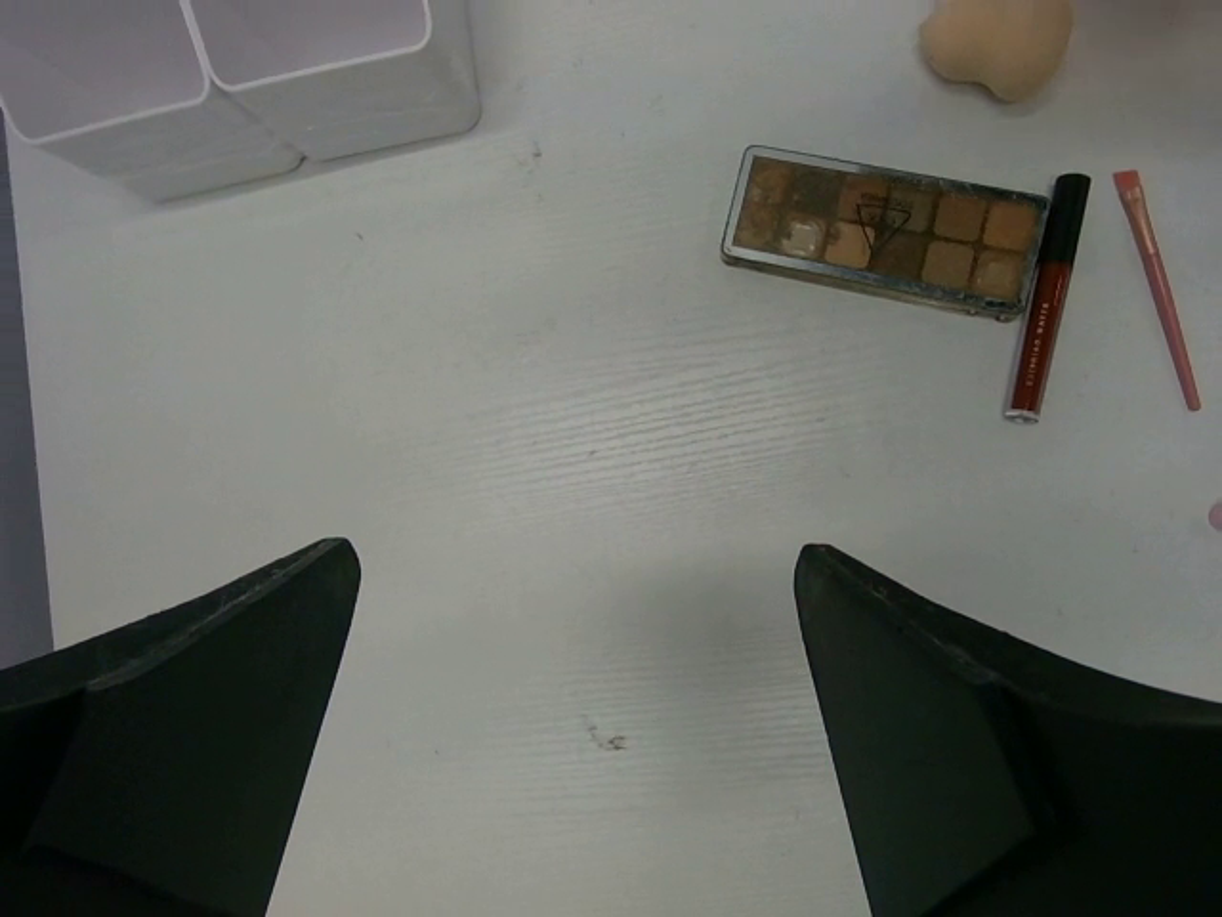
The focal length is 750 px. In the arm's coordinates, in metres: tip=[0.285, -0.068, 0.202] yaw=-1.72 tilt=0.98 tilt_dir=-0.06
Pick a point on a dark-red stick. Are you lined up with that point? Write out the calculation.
Dark-red stick: pixel (1039, 297)
Going straight down, the gripper lands at: (648, 545)
Gap right in the picture ≈ 0.164 m
Gap up in the picture ≈ 0.102 m
Picture right, in the arm's axes = (cos(yaw), sin(yaw)) = (cos(-1.72), sin(-1.72)) = (-0.149, -0.989)
Picture up, in the arm's axes = (-sin(yaw), cos(yaw)) = (0.989, -0.149)
Move = gap right × picture right + gap up × picture up = 0.164 × (-0.149, -0.989) + 0.102 × (0.989, -0.149) = (0.076, -0.177) m
Goal = tip + move = (0.285, -0.068) + (0.076, -0.177) = (0.361, -0.245) m
Length of the move = √(0.076² + (-0.177)²) = 0.193 m
Lined up (within 0.02 m)? 0.193 ≥ 0.02, so no
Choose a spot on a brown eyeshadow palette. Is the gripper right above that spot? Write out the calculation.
Brown eyeshadow palette: pixel (879, 234)
Going straight down, the gripper lands at: (648, 545)
Gap right in the picture ≈ 0.100 m
Gap up in the picture ≈ 0.133 m
Picture right, in the arm's axes = (cos(yaw), sin(yaw)) = (cos(-1.72), sin(-1.72)) = (-0.149, -0.989)
Picture up, in the arm's axes = (-sin(yaw), cos(yaw)) = (0.989, -0.149)
Move = gap right × picture right + gap up × picture up = 0.100 × (-0.149, -0.989) + 0.133 × (0.989, -0.149) = (0.117, -0.119) m
Goal = tip + move = (0.285, -0.068) + (0.117, -0.119) = (0.402, -0.187) m
Length of the move = √(0.117² + (-0.119)²) = 0.167 m
Lined up (within 0.02 m)? 0.167 ≥ 0.02, so no
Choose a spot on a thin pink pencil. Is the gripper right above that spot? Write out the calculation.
Thin pink pencil: pixel (1158, 287)
Going straight down, the gripper lands at: (648, 545)
Gap right in the picture ≈ 0.211 m
Gap up in the picture ≈ 0.106 m
Picture right, in the arm's axes = (cos(yaw), sin(yaw)) = (cos(-1.72), sin(-1.72)) = (-0.149, -0.989)
Picture up, in the arm's axes = (-sin(yaw), cos(yaw)) = (0.989, -0.149)
Move = gap right × picture right + gap up × picture up = 0.211 × (-0.149, -0.989) + 0.106 × (0.989, -0.149) = (0.073, -0.224) m
Goal = tip + move = (0.285, -0.068) + (0.073, -0.224) = (0.358, -0.292) m
Length of the move = √(0.073² + (-0.224)²) = 0.236 m
Lined up (within 0.02 m)? 0.236 ≥ 0.02, so no
